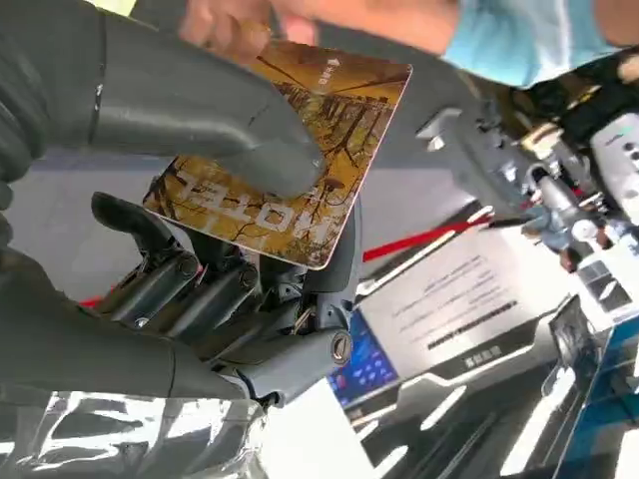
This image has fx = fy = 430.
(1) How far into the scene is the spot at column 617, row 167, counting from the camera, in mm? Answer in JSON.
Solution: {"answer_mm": 1603}
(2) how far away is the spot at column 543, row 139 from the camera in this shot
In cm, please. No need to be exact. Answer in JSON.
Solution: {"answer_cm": 205}
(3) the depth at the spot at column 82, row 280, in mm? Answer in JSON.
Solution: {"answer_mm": 2707}
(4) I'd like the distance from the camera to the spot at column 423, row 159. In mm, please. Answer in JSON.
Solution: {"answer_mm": 3966}
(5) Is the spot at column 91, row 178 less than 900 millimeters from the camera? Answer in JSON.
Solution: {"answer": false}
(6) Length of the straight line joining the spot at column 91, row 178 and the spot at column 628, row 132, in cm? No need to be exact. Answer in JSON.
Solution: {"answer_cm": 218}
